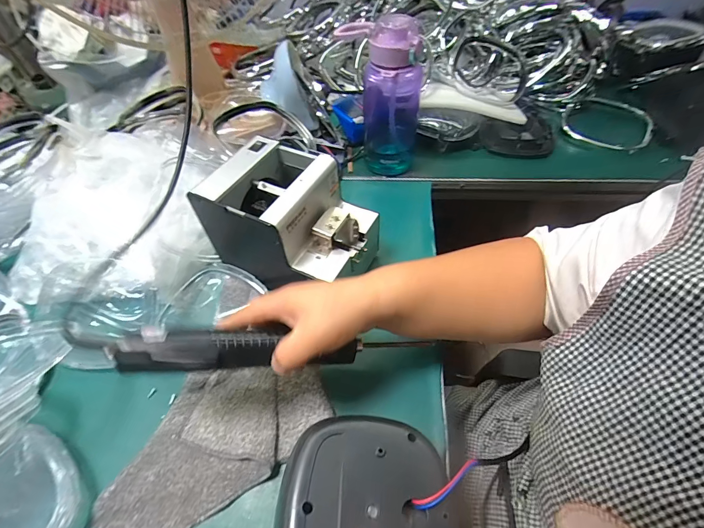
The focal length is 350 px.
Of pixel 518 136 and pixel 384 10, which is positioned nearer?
pixel 518 136

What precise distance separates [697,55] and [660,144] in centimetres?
23.1

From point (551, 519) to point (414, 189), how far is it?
47.5cm

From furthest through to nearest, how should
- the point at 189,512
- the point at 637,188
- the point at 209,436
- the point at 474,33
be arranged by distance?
the point at 474,33 > the point at 637,188 > the point at 209,436 > the point at 189,512

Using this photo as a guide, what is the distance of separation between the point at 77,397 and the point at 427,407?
39.4 centimetres

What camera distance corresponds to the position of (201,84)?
69.4 cm

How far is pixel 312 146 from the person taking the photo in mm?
622

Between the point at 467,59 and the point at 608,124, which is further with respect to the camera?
the point at 467,59

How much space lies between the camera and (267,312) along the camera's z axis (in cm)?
30.7

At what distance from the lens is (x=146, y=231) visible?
1.381ft

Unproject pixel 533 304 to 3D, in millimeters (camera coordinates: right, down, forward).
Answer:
(175, 39, 339)

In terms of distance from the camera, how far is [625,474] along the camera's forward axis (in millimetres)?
216

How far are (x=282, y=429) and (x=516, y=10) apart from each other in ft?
2.75

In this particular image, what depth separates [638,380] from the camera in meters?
0.23

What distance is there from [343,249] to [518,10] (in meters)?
0.65

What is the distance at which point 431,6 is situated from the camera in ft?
2.36

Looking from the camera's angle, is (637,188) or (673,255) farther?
(637,188)

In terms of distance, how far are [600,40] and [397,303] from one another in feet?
2.48

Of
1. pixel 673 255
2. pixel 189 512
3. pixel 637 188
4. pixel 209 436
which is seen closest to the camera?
pixel 673 255

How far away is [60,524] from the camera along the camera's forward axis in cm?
30.5

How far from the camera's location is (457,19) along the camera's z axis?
0.68 m

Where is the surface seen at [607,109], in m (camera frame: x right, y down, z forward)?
(0.499, -0.302, 0.687)

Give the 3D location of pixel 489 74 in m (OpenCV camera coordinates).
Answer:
(0.282, -0.389, 0.723)
